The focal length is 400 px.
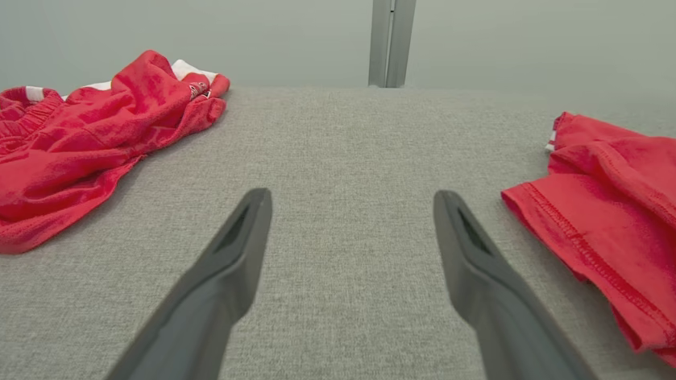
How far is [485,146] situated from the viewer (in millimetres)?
330

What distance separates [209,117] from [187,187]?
9.0 cm

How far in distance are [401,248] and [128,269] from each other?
6.28 inches

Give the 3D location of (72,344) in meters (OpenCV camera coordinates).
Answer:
(-0.130, 0.076, 0.190)

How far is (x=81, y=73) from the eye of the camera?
28.58 inches

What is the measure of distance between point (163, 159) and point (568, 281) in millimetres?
292

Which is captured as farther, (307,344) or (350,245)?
(350,245)

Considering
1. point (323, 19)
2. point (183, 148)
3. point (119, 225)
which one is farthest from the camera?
point (323, 19)

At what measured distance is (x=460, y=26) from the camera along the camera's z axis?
2.335 ft

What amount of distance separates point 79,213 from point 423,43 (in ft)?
2.132

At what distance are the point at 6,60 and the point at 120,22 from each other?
240mm

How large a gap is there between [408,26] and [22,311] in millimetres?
688

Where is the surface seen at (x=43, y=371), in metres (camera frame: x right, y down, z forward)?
(-0.138, 0.085, 0.181)

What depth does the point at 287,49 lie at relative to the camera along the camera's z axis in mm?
721

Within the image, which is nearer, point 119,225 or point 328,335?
point 328,335

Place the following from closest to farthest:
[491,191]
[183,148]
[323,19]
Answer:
[491,191]
[183,148]
[323,19]

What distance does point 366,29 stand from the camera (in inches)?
27.82

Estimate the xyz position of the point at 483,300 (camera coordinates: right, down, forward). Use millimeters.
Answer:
(30, 22, 80)

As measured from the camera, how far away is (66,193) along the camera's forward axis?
254 millimetres

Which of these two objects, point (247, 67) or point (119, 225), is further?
point (247, 67)

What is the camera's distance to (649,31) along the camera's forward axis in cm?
72.9

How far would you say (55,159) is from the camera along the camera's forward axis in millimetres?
250

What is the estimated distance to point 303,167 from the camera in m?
0.301
